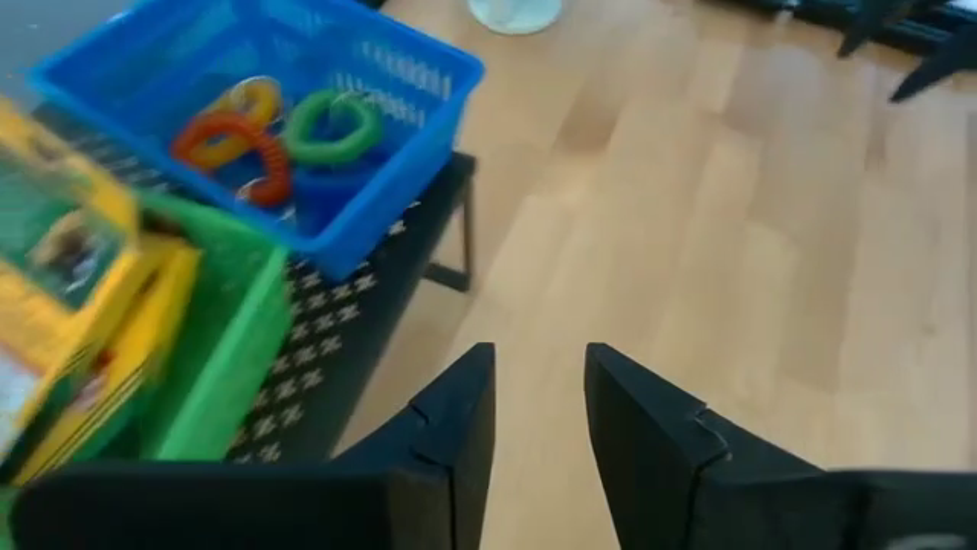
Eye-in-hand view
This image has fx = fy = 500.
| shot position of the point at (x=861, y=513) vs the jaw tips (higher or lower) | lower |
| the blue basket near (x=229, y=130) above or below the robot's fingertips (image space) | above |
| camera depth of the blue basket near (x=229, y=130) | 0.23 m |
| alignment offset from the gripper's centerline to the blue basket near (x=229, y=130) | left: 0.13 m, up: 0.04 m |
